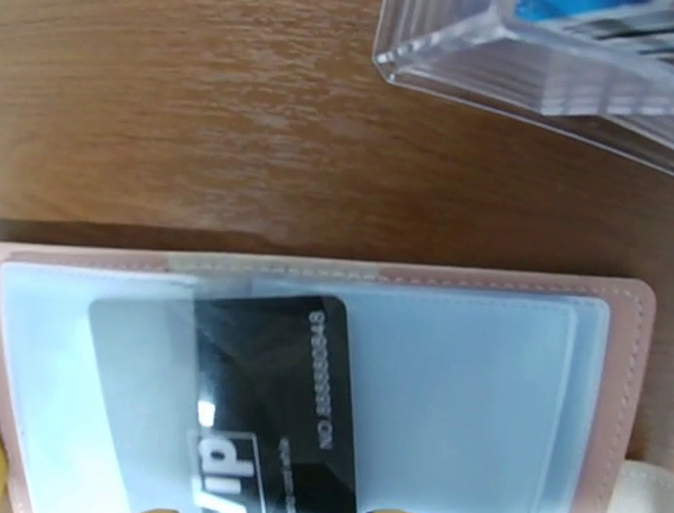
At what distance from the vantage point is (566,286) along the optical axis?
0.341 ft

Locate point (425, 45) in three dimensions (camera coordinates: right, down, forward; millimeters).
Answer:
(18, -40, 99)

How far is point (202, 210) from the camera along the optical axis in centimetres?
11.3

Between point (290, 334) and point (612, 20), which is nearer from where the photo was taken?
point (612, 20)

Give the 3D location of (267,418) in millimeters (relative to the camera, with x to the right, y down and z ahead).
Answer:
(-14, 33, 108)

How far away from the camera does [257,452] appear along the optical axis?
0.359 ft

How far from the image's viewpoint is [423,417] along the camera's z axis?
0.355ft

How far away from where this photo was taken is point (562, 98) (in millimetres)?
93

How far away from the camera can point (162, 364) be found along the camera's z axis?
111mm

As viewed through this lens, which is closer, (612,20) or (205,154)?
(612,20)

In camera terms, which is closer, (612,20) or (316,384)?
(612,20)

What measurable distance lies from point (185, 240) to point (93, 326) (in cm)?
2.9

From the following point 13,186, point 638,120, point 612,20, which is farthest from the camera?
point 13,186

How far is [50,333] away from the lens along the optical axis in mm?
116

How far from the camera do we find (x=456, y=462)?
4.30 inches

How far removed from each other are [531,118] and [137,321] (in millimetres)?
91

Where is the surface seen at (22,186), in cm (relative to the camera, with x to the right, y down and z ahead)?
(-7.7, -1.7, 11.8)

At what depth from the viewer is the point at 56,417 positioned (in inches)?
4.68

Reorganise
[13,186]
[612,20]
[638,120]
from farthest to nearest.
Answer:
[13,186] > [638,120] > [612,20]

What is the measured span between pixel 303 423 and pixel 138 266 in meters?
0.048

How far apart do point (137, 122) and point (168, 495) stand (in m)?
0.086

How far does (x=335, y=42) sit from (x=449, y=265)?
0.163 ft

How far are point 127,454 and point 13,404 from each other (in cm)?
3.6
